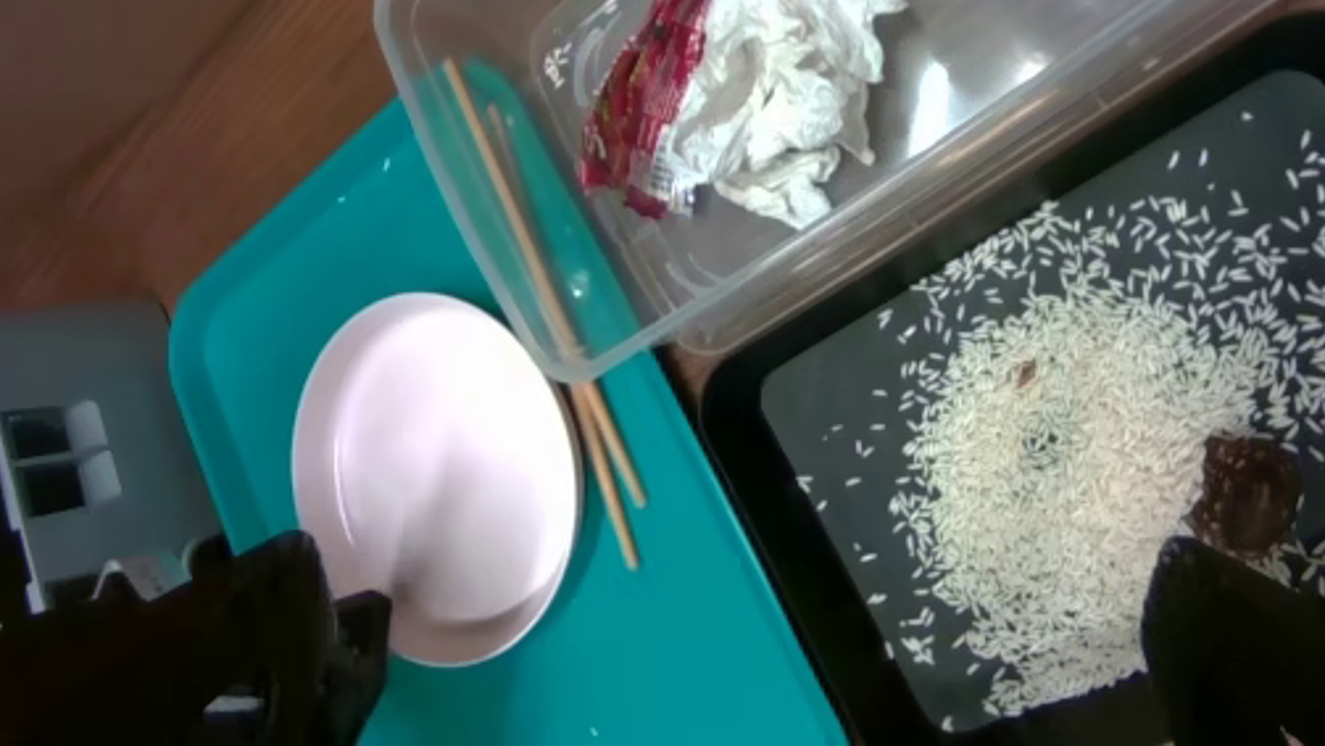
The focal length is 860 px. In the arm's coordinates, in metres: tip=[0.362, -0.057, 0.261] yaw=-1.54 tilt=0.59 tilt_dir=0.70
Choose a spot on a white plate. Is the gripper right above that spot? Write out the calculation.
White plate: at (438, 465)
Going straight down, the gripper lands at: (991, 370)
Error right in the image ≈ -0.279 m
Error up in the image ≈ -0.060 m
Image right, in the arm's axes = (cos(yaw), sin(yaw)) = (cos(-1.54), sin(-1.54)) = (0.031, -1.000)
Image up, in the arm's axes = (-sin(yaw), cos(yaw)) = (1.000, 0.031)
Move = error right × image right + error up × image up = -0.279 × (0.031, -1.000) + (-0.060) × (1.000, 0.031) = (-0.069, 0.277) m
Goal = tip + move = (0.362, -0.057) + (-0.069, 0.277) = (0.293, 0.220) m
Length of the move = √((-0.069)² + 0.277²) = 0.285 m
Lined up (within 0.02 m)? 0.285 ≥ 0.02, so no
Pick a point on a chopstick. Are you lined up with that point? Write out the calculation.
Chopstick: at (601, 444)
Going straight down, the gripper lands at: (991, 370)
Error right in the image ≈ -0.179 m
Error up in the image ≈ -0.042 m
Image right, in the arm's axes = (cos(yaw), sin(yaw)) = (cos(-1.54), sin(-1.54)) = (0.031, -1.000)
Image up, in the arm's axes = (-sin(yaw), cos(yaw)) = (1.000, 0.031)
Move = error right × image right + error up × image up = -0.179 × (0.031, -1.000) + (-0.042) × (1.000, 0.031) = (-0.048, 0.178) m
Goal = tip + move = (0.362, -0.057) + (-0.048, 0.178) = (0.314, 0.121) m
Length of the move = √((-0.048)² + 0.178²) = 0.184 m
Lined up (within 0.02 m)? 0.184 ≥ 0.02, so no
